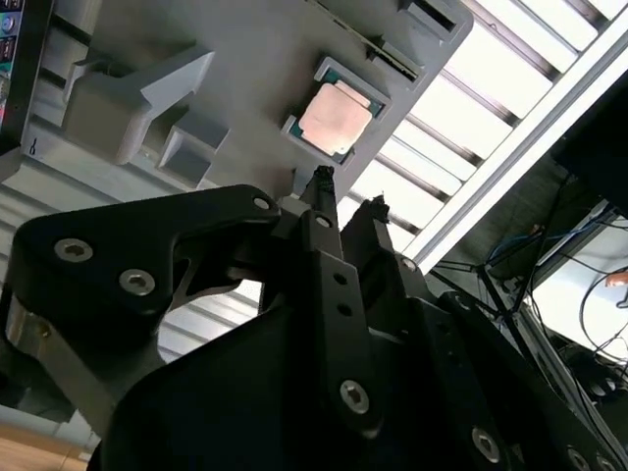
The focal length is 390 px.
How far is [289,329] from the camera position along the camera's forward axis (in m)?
0.081

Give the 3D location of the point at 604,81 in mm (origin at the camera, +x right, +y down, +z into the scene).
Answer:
(216, -112, 284)

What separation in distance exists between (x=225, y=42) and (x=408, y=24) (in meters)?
0.126

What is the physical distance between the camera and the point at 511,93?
289 millimetres

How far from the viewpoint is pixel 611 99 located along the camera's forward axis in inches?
42.93

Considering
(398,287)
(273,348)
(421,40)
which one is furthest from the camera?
(421,40)

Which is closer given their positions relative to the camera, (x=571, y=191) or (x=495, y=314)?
(x=495, y=314)

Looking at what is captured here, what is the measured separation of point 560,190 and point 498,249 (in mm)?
272

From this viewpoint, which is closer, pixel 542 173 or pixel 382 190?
pixel 382 190

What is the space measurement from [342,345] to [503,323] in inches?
45.53

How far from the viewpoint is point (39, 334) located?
7.0 cm

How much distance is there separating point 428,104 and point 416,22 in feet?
0.195

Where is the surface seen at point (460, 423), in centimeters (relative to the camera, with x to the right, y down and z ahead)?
(2.6, 3.4, 6.8)

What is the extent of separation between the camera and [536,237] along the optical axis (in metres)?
1.231

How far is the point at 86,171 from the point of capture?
0.330 meters

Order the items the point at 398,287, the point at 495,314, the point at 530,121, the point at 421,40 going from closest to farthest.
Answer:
the point at 398,287 → the point at 421,40 → the point at 530,121 → the point at 495,314

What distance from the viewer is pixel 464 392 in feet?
0.250

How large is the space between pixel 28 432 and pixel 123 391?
0.995 m

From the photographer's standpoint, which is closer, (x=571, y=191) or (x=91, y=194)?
(x=91, y=194)

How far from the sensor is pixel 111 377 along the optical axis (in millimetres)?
62

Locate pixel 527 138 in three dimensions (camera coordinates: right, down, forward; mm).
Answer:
(172, -76, 308)

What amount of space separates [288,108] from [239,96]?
0.037 metres

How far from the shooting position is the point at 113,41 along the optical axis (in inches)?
10.62
